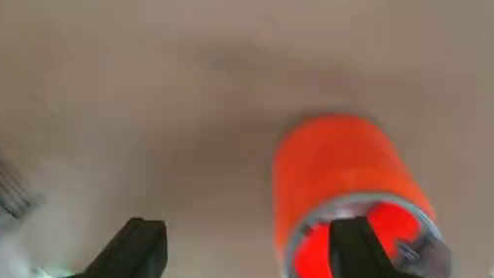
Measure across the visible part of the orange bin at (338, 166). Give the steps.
Physical size ≈ 18.0 cm
Edge pixels: (277, 250), (398, 156)
Size in pixels = √((398 − 277)² + (250 − 156)²) = 153 px
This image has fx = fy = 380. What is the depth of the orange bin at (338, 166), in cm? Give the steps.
Depth = focal length × physical size ÷ size in pixels = 380 × 18.0 ÷ 153 = 44.7 cm
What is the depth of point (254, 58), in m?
0.529
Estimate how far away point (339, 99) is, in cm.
54.6
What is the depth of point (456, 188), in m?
0.593
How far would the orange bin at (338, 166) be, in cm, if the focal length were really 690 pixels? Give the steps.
Depth = focal length × physical size ÷ size in pixels = 690 × 18.0 ÷ 153 = 81.2 cm
